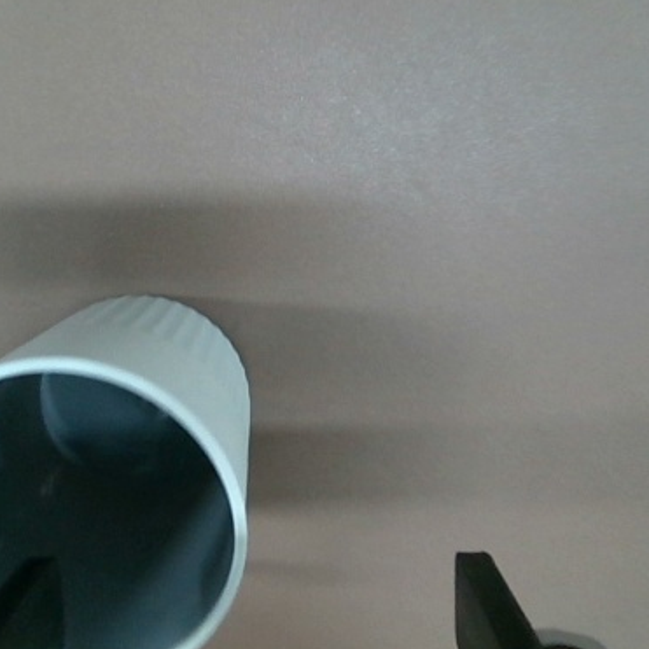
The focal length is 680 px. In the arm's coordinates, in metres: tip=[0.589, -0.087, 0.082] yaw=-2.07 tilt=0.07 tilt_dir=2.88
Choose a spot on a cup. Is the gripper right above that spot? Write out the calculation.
Cup: at (91, 450)
Going straight down, the gripper lands at: (267, 438)
Offset right in the image ~ -0.062 m
Offset up in the image ~ -0.001 m
Image right, in the arm's axes = (cos(yaw), sin(yaw)) = (cos(-2.07), sin(-2.07)) = (-0.479, -0.878)
Image up, in the arm's axes = (-sin(yaw), cos(yaw)) = (0.878, -0.479)
Move = offset right * image right + offset up * image up = -0.062 * (-0.479, -0.878) + (-0.001) * (0.878, -0.479) = (0.029, 0.055) m
Goal = tip + move = (0.589, -0.087) + (0.029, 0.055) = (0.618, -0.032) m
Distance to move = sqrt(0.029**2 + 0.055**2) = 0.062 m
Lined up (within 0.02 m)? 0.062 >= 0.02, so no
